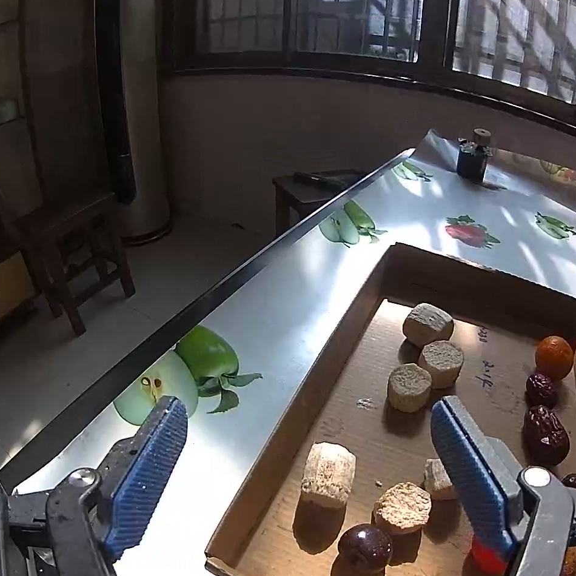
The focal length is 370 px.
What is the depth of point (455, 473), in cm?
8.9
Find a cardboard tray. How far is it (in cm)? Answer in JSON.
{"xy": [272, 545], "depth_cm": 16.0}
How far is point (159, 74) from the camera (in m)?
1.580
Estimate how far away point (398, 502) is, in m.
0.165
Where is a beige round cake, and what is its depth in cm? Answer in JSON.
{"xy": [410, 384], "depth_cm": 22.2}
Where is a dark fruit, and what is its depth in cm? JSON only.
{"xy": [363, 545], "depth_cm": 14.3}
